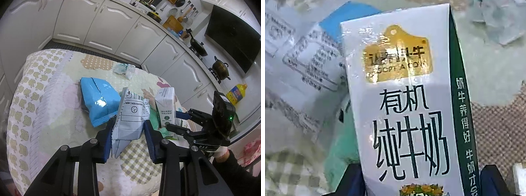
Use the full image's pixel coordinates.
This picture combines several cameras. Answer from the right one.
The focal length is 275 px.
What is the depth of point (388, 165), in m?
0.10
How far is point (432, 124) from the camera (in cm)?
10.5
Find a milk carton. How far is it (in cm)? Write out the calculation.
Location: (411, 142)
Opposite edges: (358, 151), (473, 133)
Apparent span = √((473 - 358)² + (151 - 133)²) = 116 px
True span ≈ 4.6 cm
Depth = focal length × true span / apparent span = 275 × 4.6 / 116 = 10.9 cm
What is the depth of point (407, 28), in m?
0.11
